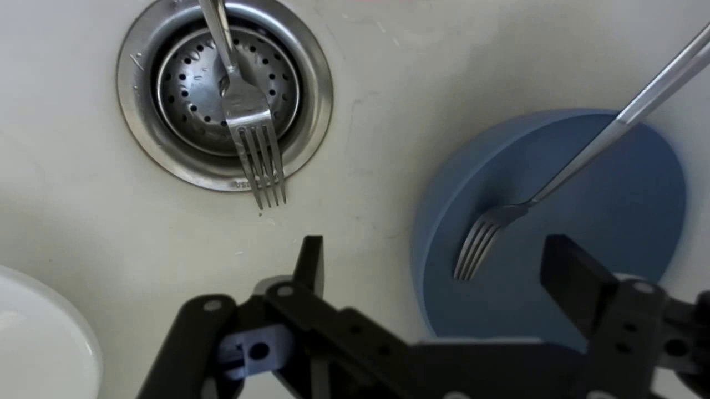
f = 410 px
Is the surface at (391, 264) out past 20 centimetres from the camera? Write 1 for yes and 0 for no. 1
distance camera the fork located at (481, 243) Somewhere near 28.1 centimetres.
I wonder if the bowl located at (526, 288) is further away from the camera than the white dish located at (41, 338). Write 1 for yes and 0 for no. 1
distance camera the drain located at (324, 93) Looks like 24.1 centimetres.
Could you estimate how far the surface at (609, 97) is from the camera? I'd say 29.2 centimetres.
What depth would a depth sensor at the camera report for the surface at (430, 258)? Roughly 27.1 centimetres from the viewpoint.
